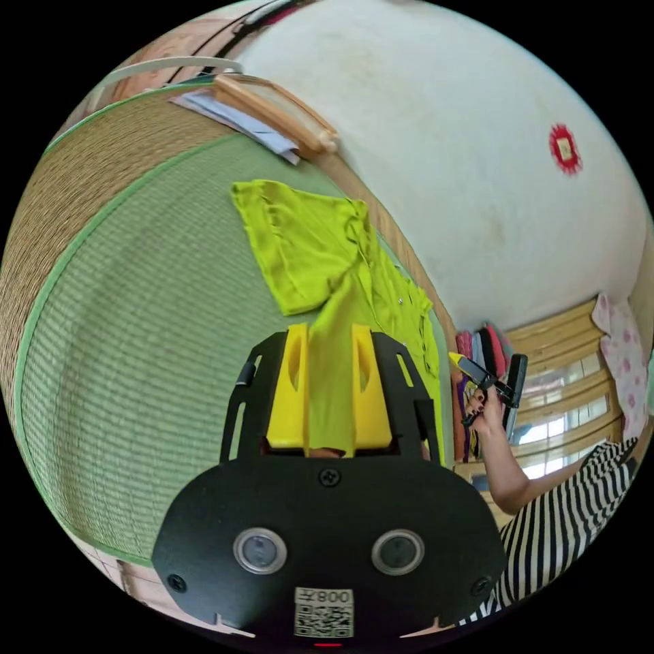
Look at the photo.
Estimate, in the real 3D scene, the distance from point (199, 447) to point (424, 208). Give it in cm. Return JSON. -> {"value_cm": 100.5}
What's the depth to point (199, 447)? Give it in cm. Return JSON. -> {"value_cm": 11.7}
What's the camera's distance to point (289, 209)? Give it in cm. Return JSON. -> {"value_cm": 25.3}
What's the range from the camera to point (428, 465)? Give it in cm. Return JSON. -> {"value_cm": 4.7}
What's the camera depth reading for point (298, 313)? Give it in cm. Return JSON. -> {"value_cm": 23.4}
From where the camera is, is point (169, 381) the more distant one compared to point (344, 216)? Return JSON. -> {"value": false}
